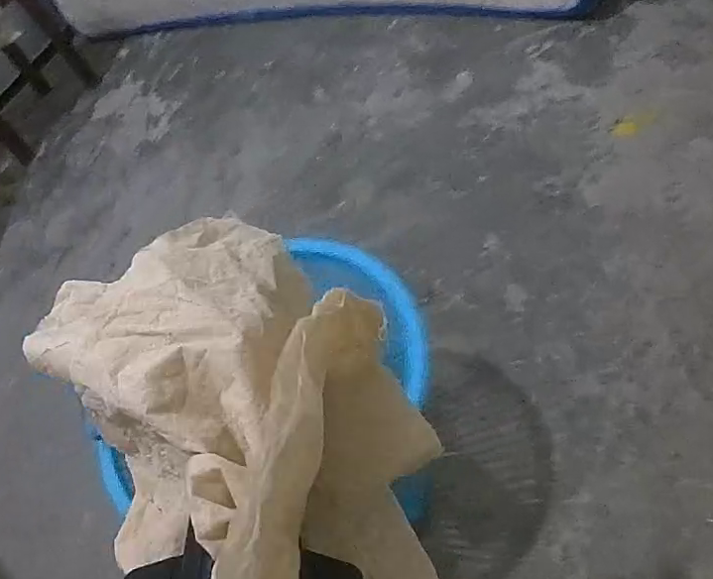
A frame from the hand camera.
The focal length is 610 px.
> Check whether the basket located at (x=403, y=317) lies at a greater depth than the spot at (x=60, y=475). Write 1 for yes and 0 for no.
0
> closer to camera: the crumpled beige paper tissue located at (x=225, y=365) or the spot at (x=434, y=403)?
The crumpled beige paper tissue located at (x=225, y=365)
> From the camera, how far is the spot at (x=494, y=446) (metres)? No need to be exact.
Roughly 0.53 m
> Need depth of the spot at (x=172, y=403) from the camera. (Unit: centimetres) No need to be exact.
Roughly 11 cm
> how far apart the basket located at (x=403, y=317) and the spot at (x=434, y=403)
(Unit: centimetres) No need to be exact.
Roughly 21 cm
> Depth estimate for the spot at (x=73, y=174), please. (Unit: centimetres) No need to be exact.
Roughly 111 cm
